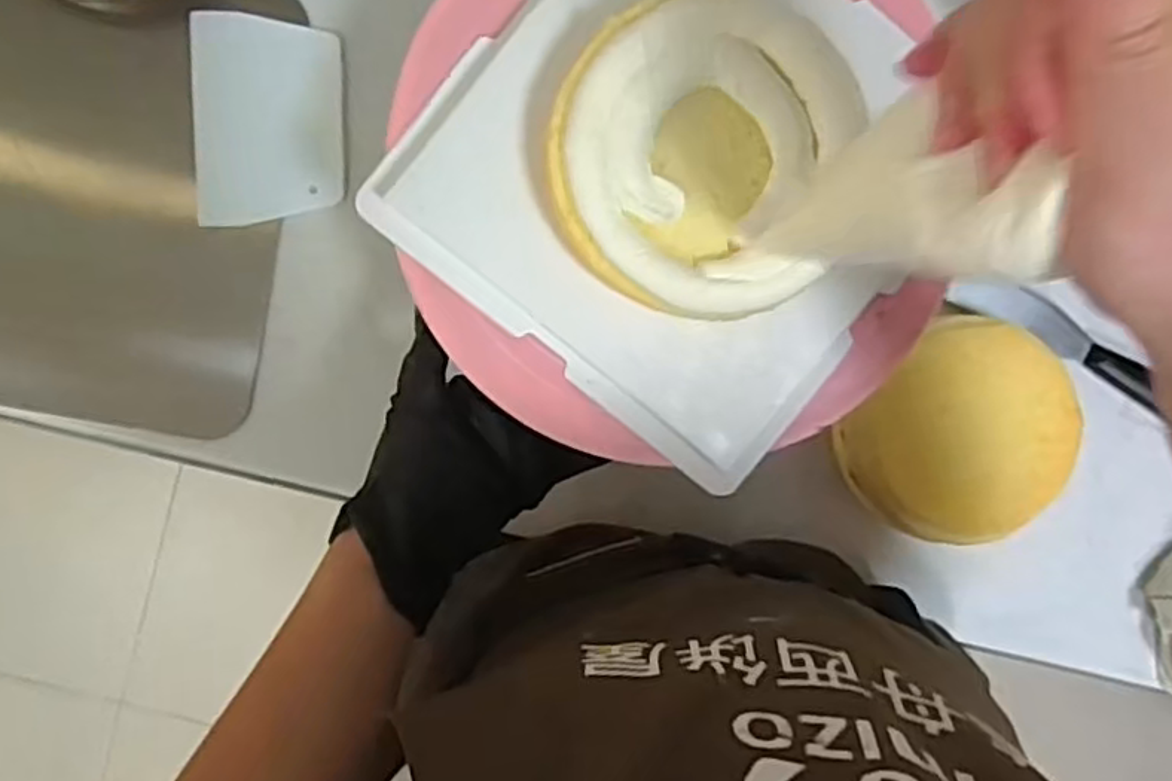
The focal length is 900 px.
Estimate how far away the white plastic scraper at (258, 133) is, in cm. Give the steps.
Opposite edges: (242, 12), (242, 227)
Physical size ≈ 13.7 cm
Size in the image = 227 - 12 = 215 px
Distance = focal length * physical size / size in the image = 900 * 13.7 / 215 = 57.3 cm
